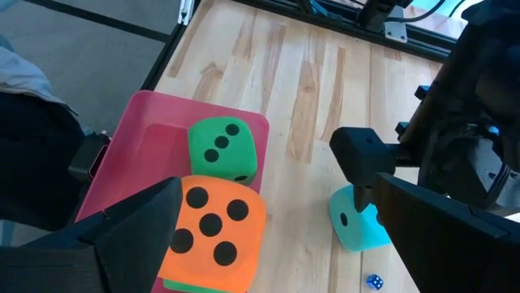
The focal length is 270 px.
**Question:** Which way should the gripper drift, left or right, to steer clear of the teal die near (x=361, y=234)?
**Answer:** left

**Question:** If y counts upward from the bottom of the image, does max(y of the teal die near (x=361, y=234), y of the green die near (x=221, y=142)) equal the y of the teal die near (x=361, y=234)?
**Answer:** no

**Question:** A shout from the camera bounces off each object. Which of the orange die near (x=210, y=261) or the tiny blue die near (x=374, y=279) sends its echo back slower?
**Answer:** the tiny blue die

**Question:** If this photo were printed on thin paper, held up to a light and viewed from the back, on which side would the tiny blue die near (x=374, y=279) be: left or right?
**Answer:** left

**Question:** With the camera turned upside down around its lens axis, which side of the orange die near (x=210, y=261) would the tiny blue die near (x=374, y=279) be on, right or left?
**Answer:** left

**Question:** After exchanging the positions of the green die near (x=221, y=142) and the orange die near (x=210, y=261), would the camera see the orange die near (x=210, y=261) as the more distant of the two?
**Answer:** yes

